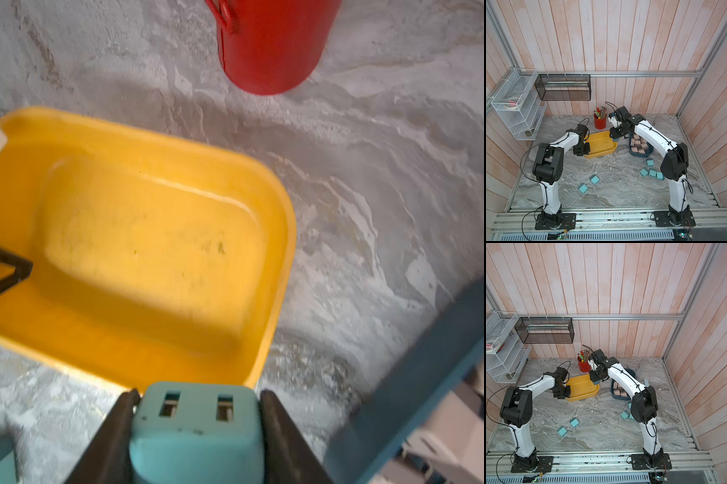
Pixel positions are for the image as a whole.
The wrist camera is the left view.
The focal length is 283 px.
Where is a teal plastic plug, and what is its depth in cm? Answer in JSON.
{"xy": [195, 431], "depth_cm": 7.3}
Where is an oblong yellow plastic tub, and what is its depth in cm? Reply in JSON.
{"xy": [288, 245], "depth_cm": 17.8}
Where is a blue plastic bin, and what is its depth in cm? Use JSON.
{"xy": [444, 370], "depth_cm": 17.1}
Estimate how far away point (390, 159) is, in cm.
22.8
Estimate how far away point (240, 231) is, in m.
0.243
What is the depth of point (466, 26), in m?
0.224
